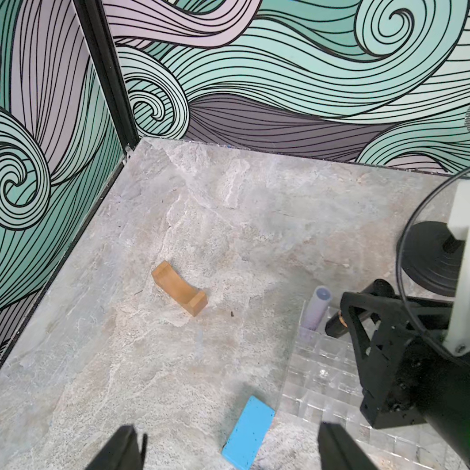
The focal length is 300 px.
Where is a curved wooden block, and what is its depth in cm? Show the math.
Pixel: (179, 288)
Opposite edges: (156, 267), (203, 308)
Size in pixels = √((203 − 156)² + (308 − 267)²) = 62 px
Real size ≈ 8.1 cm
Depth = focal length × real size / size in pixels = 300 × 8.1 / 62 = 39.2 cm
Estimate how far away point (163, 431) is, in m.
0.306
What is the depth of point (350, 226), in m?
0.449
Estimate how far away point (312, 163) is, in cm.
52.6
